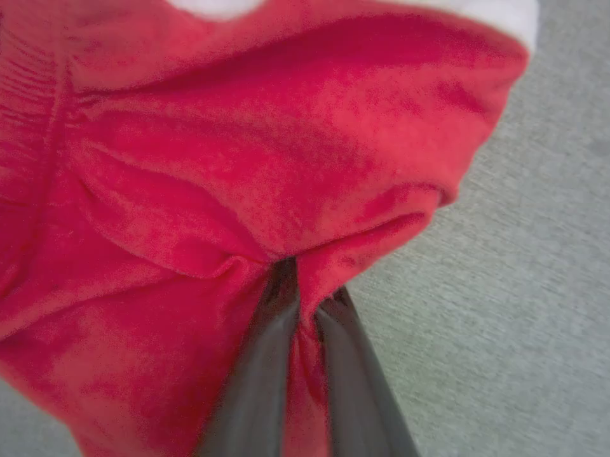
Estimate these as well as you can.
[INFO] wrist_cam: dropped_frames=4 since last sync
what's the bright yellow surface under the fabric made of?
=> The surface is grey, not yellow.
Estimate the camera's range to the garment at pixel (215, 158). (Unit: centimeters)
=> 9.5 cm
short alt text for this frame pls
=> Crumpled red fabric with white trim
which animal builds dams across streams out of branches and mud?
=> Beavers build dams out of branches and mud.
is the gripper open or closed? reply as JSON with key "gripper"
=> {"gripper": "closed"}
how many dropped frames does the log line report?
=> The log reports 4 dropped frames since the last sync.
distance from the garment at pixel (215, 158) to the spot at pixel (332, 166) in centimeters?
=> 3.6 cm
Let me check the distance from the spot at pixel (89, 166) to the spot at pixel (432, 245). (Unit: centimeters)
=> 11.4 cm
